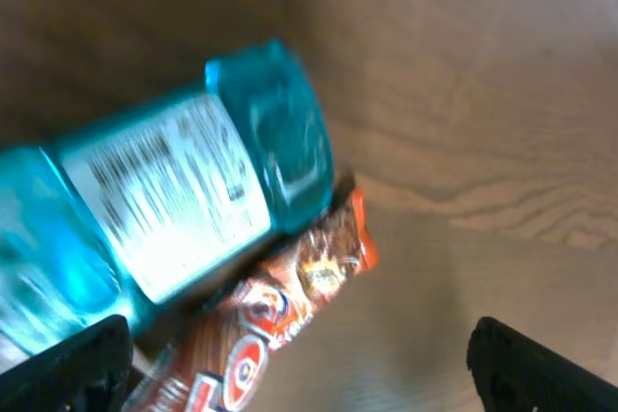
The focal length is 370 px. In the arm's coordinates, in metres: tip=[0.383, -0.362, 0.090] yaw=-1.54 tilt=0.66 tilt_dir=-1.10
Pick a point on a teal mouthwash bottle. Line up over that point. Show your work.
Teal mouthwash bottle: pixel (82, 224)
Going straight down, the gripper lands at: (206, 269)
Error right in the image ~ -0.040 m
Error up in the image ~ 0.023 m
Image right, in the arm's axes = (cos(yaw), sin(yaw)) = (cos(-1.54), sin(-1.54)) = (0.031, -1.000)
Image up, in the arm's axes = (-sin(yaw), cos(yaw)) = (1.000, 0.031)
Move = error right * image right + error up * image up = -0.040 * (0.031, -1.000) + 0.023 * (1.000, 0.031) = (0.022, 0.041) m
Target = tip + move = (0.383, -0.362) + (0.022, 0.041) = (0.405, -0.321) m
Distance to move = sqrt(0.022**2 + 0.041**2) = 0.047 m
Lined up to begin with (within 0.02 m)? 0.047 >= 0.02, so no
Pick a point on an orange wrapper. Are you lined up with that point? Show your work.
Orange wrapper: pixel (205, 379)
Going straight down, the gripper lands at: (206, 269)
Error right in the image ~ -0.001 m
Error up in the image ~ -0.048 m
Image right, in the arm's axes = (cos(yaw), sin(yaw)) = (cos(-1.54), sin(-1.54)) = (0.031, -1.000)
Image up, in the arm's axes = (-sin(yaw), cos(yaw)) = (1.000, 0.031)
Move = error right * image right + error up * image up = -0.001 * (0.031, -1.000) + (-0.048) * (1.000, 0.031) = (-0.048, 0.000) m
Target = tip + move = (0.383, -0.362) + (-0.048, 0.000) = (0.335, -0.362) m
Distance to move = sqrt((-0.048)**2 + 0.000**2) = 0.048 m
Lined up (within 0.02 m)? 0.048 >= 0.02, so no
